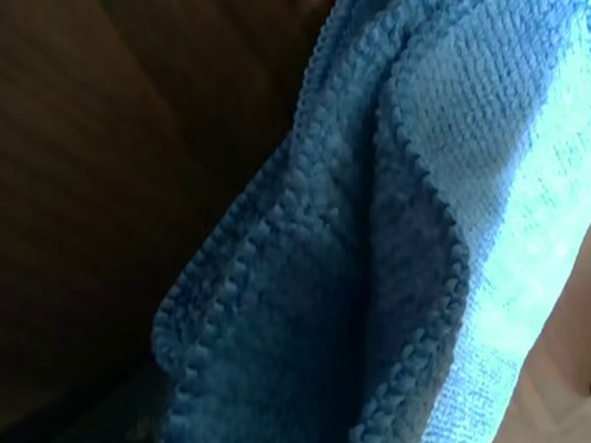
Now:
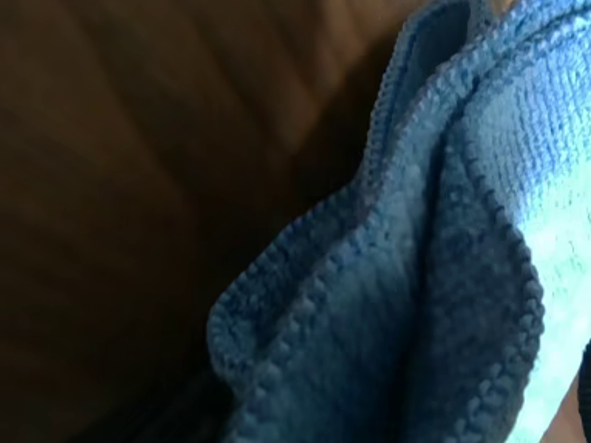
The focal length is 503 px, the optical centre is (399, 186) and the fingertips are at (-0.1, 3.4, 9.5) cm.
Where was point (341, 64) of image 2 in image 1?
out of view
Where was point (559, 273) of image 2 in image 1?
[530, 210]
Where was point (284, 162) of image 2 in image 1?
[268, 80]
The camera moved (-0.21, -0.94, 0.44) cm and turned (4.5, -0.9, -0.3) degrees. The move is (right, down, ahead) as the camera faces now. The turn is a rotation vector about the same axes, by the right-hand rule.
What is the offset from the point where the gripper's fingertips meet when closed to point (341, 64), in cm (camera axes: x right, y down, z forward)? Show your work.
Same point in image 1: out of view, so can't triangulate
Depth by eye ≈ 10.7 cm
Right of the camera = (x - centre x) * depth / focal length = (341 - 399) * 10.7 / 503 = -1.2 cm
Down from the camera = (y - centre y) * depth / focal length = (64 - 186) * 10.7 / 503 = -2.6 cm
Offset = (right, down, depth) - fingertips = (-1.2, -2.6, 10.7) - (-0.1, 3.4, 9.5) = (-1.1, -6.0, 1.2) cm
If I closed now, would that point be between the fingertips? no
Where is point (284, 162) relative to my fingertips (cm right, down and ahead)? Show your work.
Same point in image 1: (268, 80)
Lens distortion: small
With the camera's turn undone = (268, 80) rotated by (-4.5, 0.9, 0.3) degrees = (279, 120)
Parallax in y = 120 - 162 = -42 px
Pixels from centre = 120 - 186 = -66 px
Depth = (focal length * move down - pixels from centre * move ahead) / parallax = (503 * (-0.94) - (-66) * 0.44) / (-42) = (-472.82 - (-29.04)) / (-42) = -443.78 / (-42) = 10.6 cm
Right of the camera = (x - centre x) * depth / focal length = (284 - 399) * 10.6 / 503 = -2.4 cm
Down from the camera = (y - centre y) * depth / focal length = (162 - 186) * 10.6 / 503 = -0.5 cm
Offset = (right, down, depth) - fingertips = (-2.4, -0.5, 10.6) - (-0.1, 3.4, 9.5) = (-2.3, -3.9, 1.1) cm
If I closed now, would that point be between the fingertips? no
